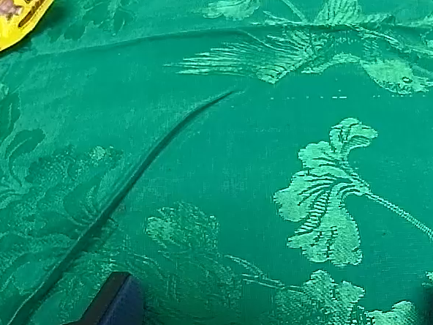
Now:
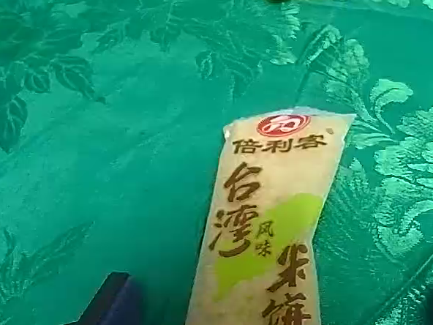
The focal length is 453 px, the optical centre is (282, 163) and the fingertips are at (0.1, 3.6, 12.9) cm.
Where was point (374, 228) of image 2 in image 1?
out of view
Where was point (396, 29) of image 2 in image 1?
[61, 66]
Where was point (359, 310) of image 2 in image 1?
out of view
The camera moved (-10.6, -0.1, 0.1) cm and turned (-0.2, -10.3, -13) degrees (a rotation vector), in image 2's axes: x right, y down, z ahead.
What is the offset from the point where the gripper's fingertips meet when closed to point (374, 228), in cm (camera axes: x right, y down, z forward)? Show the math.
Same point in image 1: out of view, so can't triangulate
Depth by eye ≈ 13.2 cm
Right of the camera = (x − centre x) × depth / focal length = (374 − 282) × 13.2 / 453 = 2.7 cm
Down from the camera = (y − centre y) × depth / focal length = (228 − 163) × 13.2 / 453 = 1.9 cm
Offset = (right, down, depth) − fingertips = (2.7, 1.9, 13.2) − (0.1, 3.6, 12.9) = (2.6, -1.7, 0.3) cm
Between the fingers? maybe
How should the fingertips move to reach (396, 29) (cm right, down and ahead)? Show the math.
Same point in image 1: (61, 66)
Lens distortion: too large to triangulate
Depth by eye ≈ 19.3 cm
Right of the camera ≈ 5.2 cm
Down from the camera ≈ -6.0 cm
Offset = (right, down, depth) − fingertips = (5.2, -6.0, 19.3) − (0.1, 3.6, 12.9) = (5.1, -9.6, 6.4) cm
Between the fingers? no
